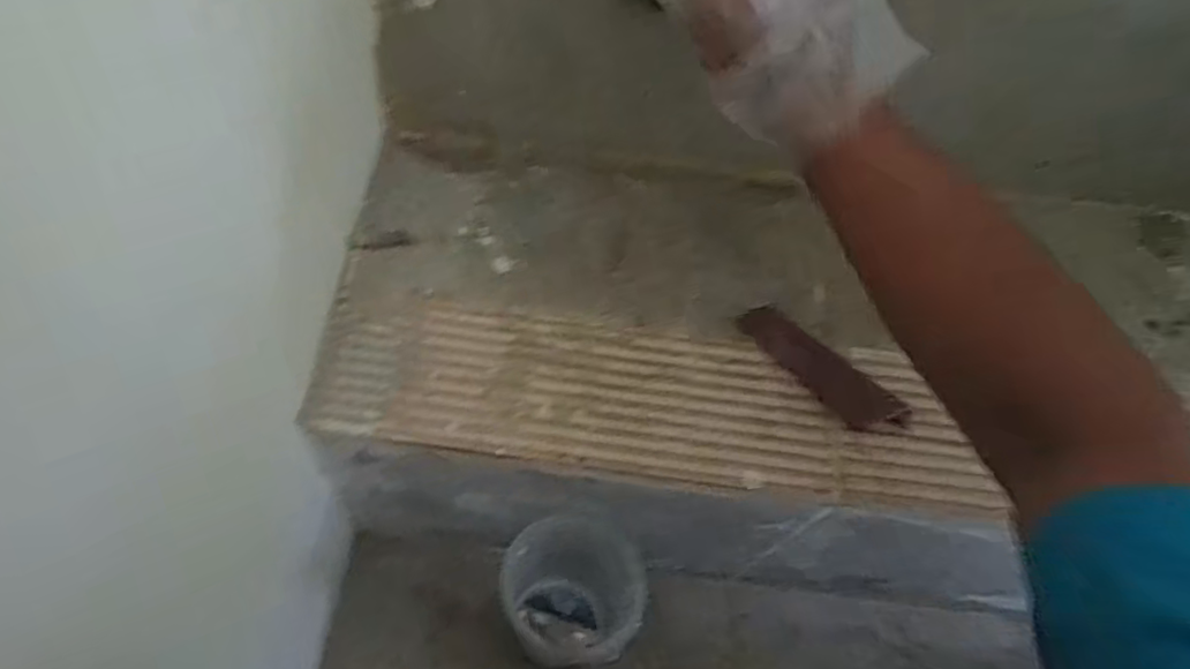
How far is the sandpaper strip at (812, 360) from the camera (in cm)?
47.0
